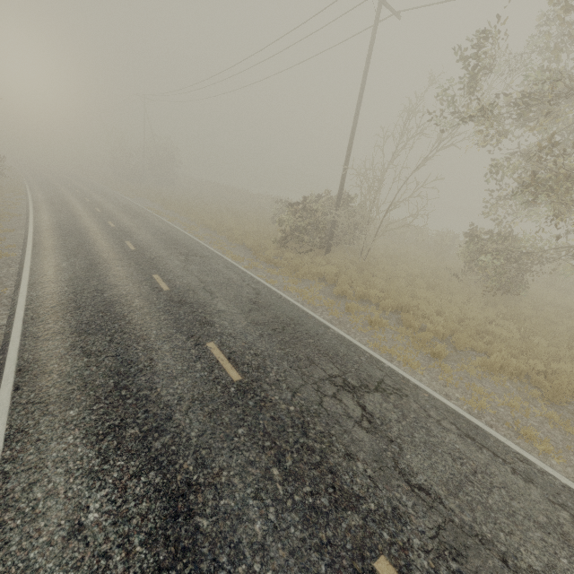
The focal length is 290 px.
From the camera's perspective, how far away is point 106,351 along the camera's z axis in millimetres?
6277

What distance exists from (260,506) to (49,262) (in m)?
11.6

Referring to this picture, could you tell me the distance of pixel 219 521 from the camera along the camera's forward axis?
11.5ft

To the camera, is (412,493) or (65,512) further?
(412,493)

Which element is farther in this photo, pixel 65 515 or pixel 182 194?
pixel 182 194

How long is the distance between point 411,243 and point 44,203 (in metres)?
27.5

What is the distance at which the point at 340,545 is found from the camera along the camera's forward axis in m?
3.40

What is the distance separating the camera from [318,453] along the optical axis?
450 cm

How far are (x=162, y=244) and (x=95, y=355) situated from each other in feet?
30.3

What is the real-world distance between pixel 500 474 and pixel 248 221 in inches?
842

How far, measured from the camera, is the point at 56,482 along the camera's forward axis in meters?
3.77

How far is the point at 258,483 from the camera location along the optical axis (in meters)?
3.97

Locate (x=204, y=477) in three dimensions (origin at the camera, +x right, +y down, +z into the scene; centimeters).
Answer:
(-114, 264, 397)

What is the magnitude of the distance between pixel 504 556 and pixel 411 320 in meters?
6.34

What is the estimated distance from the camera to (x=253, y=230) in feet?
64.6

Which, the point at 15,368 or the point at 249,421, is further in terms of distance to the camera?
the point at 15,368

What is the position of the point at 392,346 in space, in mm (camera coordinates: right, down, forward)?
(3029, 1714, 8250)

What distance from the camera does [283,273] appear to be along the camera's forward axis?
519 inches

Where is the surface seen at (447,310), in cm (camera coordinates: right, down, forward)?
(616, 91, 1098)

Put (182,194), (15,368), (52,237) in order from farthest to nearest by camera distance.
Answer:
(182,194) > (52,237) > (15,368)

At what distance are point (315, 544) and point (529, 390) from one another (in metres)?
6.82

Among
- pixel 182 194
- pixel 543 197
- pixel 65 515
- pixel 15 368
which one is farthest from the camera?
pixel 182 194
